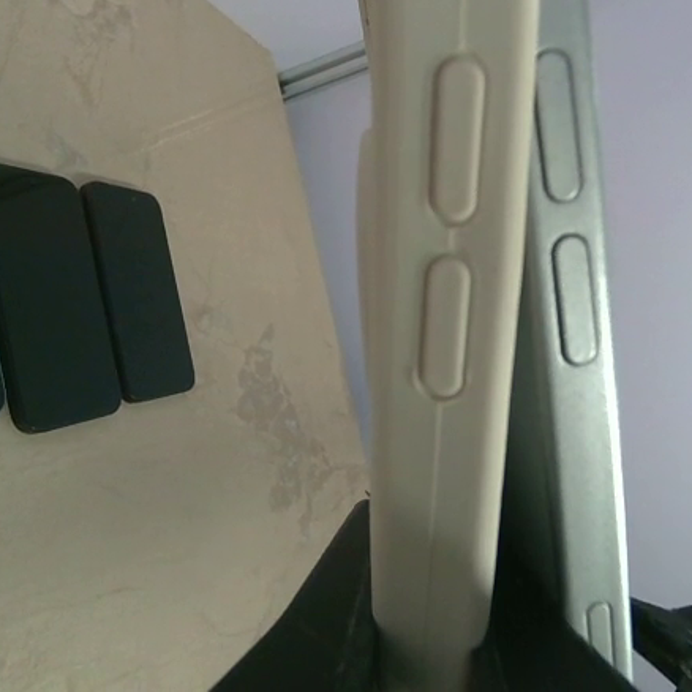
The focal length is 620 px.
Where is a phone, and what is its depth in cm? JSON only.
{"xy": [32, 229], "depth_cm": 34.1}
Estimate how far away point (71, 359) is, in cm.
34.7
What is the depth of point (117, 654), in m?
0.336
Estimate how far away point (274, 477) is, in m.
0.530
